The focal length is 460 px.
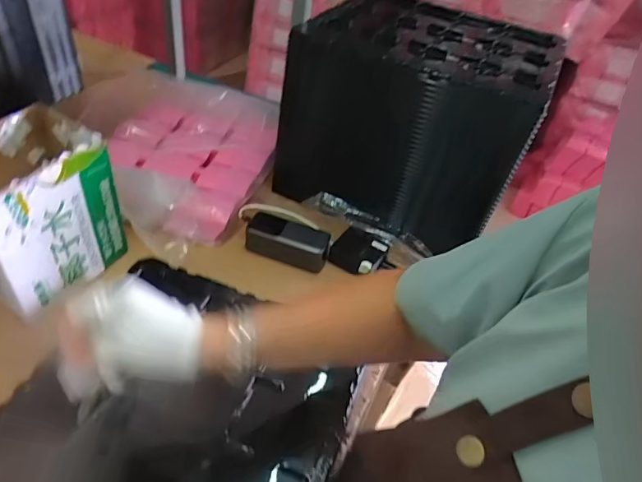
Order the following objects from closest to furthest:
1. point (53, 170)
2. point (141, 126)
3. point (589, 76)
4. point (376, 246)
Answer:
1. point (53, 170)
2. point (376, 246)
3. point (141, 126)
4. point (589, 76)

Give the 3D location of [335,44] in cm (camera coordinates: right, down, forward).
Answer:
(2.1, -29.1, 68.7)

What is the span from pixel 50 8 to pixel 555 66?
3.032 feet

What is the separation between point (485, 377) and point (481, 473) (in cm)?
5.4

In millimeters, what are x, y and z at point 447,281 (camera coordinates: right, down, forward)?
(103, 33, 387)

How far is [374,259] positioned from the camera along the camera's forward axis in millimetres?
740

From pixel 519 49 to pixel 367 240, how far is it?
1.287 ft

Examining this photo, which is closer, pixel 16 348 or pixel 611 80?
pixel 16 348

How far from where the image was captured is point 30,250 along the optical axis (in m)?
0.543

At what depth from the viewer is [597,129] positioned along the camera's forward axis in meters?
2.171

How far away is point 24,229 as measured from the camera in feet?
1.715

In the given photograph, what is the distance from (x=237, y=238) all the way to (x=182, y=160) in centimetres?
19.6

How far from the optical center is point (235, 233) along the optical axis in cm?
76.3

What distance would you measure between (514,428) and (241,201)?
59.1cm

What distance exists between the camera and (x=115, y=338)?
14.54 inches

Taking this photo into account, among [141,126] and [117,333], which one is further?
[141,126]

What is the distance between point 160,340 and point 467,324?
24.9cm

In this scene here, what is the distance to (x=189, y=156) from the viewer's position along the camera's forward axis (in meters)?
0.839

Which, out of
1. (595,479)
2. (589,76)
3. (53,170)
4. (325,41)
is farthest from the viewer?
(589,76)

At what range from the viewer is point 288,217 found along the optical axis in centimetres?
77.9

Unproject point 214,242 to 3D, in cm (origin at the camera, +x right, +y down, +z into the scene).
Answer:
(-17.3, 0.2, 74.5)

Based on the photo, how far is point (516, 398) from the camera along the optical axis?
268 mm
